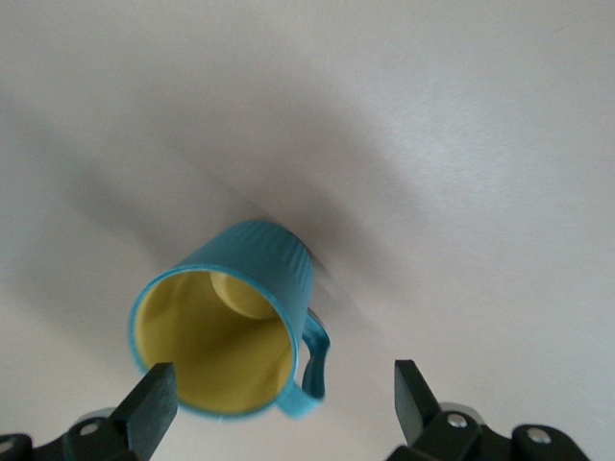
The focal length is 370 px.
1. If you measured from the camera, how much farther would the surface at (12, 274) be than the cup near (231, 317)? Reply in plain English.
The surface at (12, 274) is farther by 3.8 cm.
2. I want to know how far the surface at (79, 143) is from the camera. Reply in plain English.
Depth: 25.0 cm.
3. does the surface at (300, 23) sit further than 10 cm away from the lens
yes
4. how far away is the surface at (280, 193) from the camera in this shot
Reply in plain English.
24.1 cm or so.
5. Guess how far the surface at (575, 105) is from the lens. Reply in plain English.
I'd say 20.6 cm.
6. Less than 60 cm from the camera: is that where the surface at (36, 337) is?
yes
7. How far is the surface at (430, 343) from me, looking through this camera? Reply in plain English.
Around 25.5 cm.
